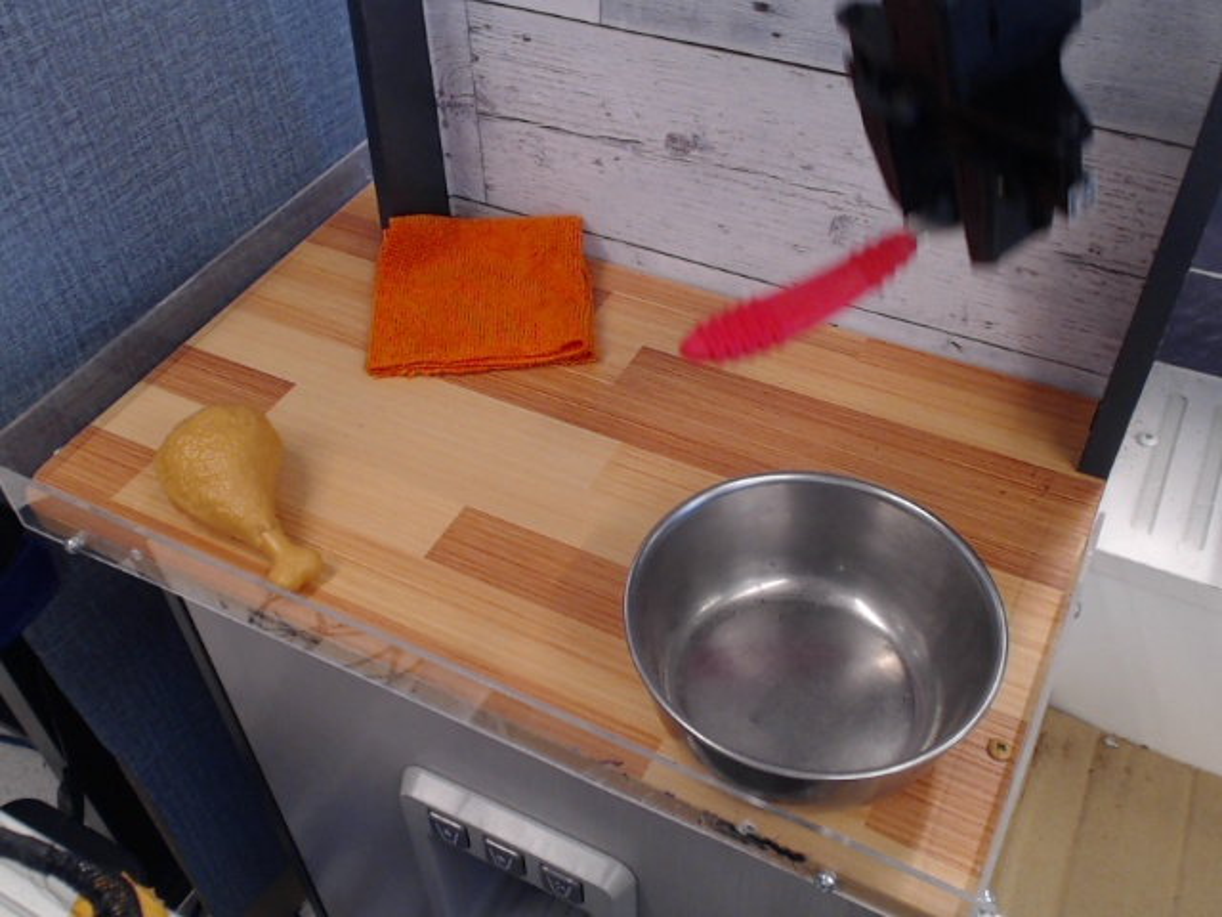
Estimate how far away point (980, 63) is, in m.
0.324
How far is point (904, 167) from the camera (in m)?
0.381
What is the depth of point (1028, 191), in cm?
33.5
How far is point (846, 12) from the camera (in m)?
0.365
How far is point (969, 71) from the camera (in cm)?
32.4
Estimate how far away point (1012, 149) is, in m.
0.328
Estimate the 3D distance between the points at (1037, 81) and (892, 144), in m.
0.058
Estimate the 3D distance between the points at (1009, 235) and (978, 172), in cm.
4.2
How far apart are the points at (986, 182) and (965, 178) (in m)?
0.010
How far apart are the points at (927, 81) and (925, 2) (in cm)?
2.9
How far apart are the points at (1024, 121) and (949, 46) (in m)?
0.029
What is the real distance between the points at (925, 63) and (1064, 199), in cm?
5.5
